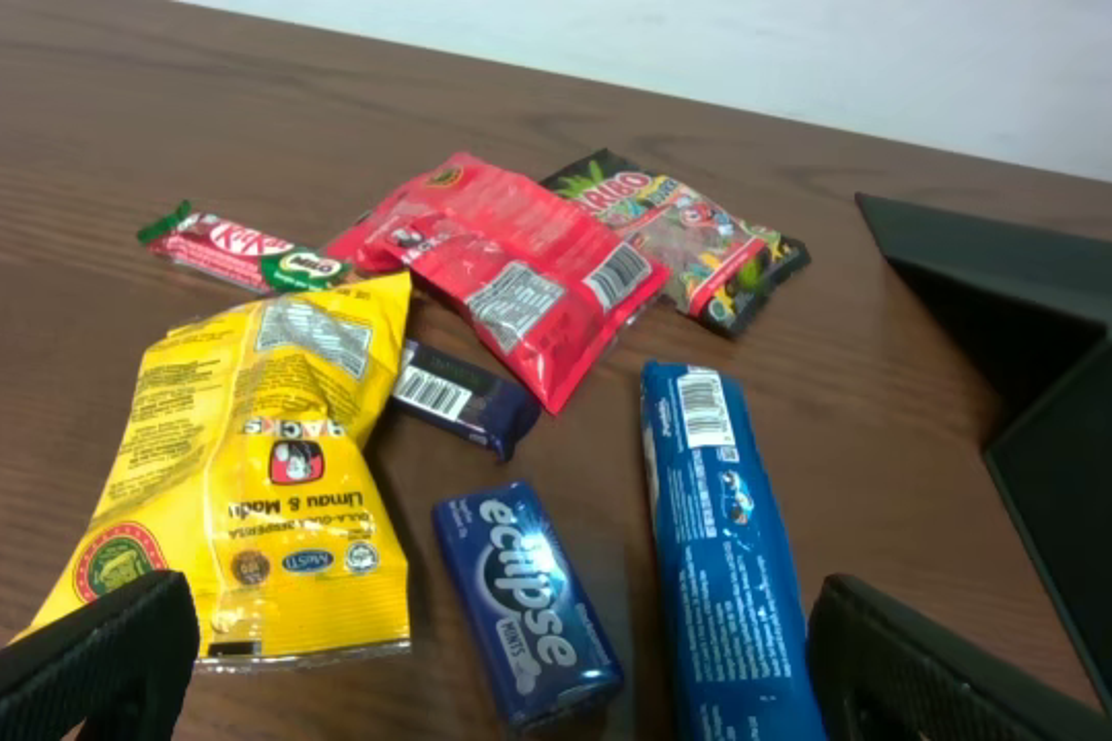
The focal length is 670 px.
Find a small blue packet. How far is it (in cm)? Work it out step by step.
Location: (736, 630)
Endpoints: (657, 560), (788, 544)
Apparent size = sqrt((788 - 657)**2 + (560 - 544)**2) = 132 px
Actual size ~ 4.3 cm
Distance = focal length * actual size / apparent size = 670 * 4.3 / 132 = 21.8 cm
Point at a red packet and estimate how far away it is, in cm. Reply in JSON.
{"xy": [544, 278], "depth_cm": 31.3}
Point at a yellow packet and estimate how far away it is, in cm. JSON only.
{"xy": [237, 503], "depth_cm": 20.3}
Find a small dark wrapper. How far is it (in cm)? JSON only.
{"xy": [447, 392], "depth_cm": 28.0}
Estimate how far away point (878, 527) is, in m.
0.282
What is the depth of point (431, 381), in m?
0.282
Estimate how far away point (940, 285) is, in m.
0.420
